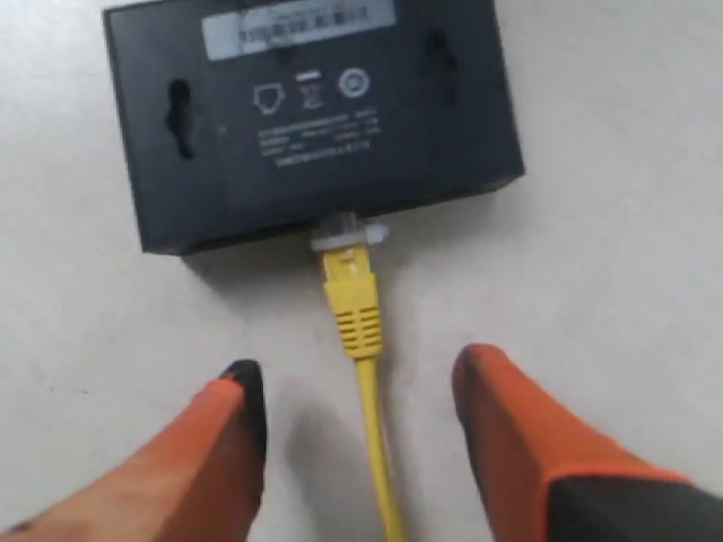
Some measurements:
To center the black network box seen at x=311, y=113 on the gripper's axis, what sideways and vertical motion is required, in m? left by 0.011m, up by 0.060m
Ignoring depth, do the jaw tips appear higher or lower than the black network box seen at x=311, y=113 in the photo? lower
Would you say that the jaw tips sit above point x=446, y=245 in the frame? no
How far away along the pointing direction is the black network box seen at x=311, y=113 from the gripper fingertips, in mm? 15mm
